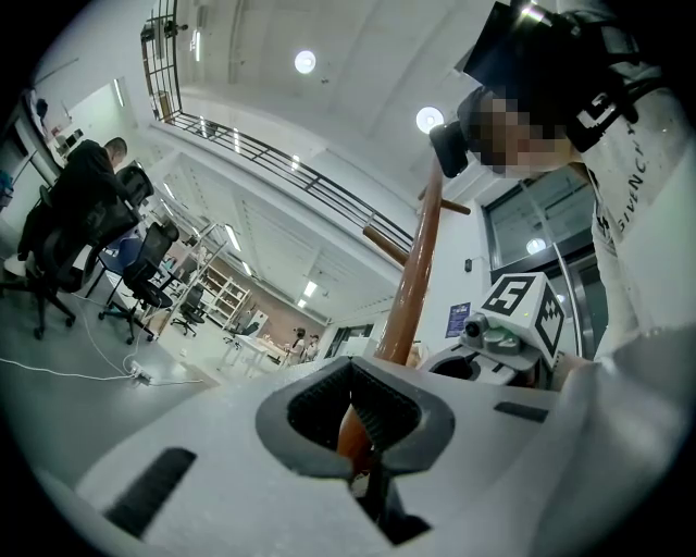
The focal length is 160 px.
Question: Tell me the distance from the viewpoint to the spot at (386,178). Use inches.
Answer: Looking through the camera, the spot at (386,178) is about 147.2 in away.

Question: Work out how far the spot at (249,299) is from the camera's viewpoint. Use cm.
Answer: The spot at (249,299) sits 562.6 cm from the camera.

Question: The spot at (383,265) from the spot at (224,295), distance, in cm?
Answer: The distance of the spot at (383,265) from the spot at (224,295) is about 613.5 cm.

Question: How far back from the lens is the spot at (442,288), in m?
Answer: The spot at (442,288) is at a depth of 2.394 m.

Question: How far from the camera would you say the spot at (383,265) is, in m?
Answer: The spot at (383,265) appears at a camera distance of 2.590 m.

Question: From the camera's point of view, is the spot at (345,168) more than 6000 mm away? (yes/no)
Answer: no

